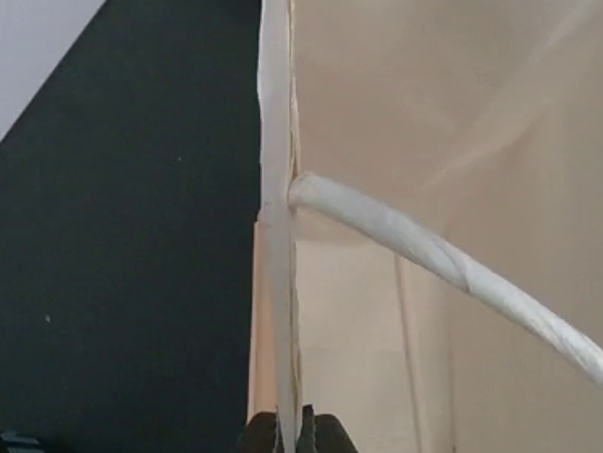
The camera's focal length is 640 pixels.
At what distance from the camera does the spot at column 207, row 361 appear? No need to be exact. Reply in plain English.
Maybe 16in.

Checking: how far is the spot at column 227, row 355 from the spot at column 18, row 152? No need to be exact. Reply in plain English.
About 13in.

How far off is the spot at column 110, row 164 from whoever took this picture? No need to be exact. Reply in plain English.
Looks like 20in.

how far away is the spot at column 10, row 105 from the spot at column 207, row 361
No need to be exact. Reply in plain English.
The distance is about 14in.

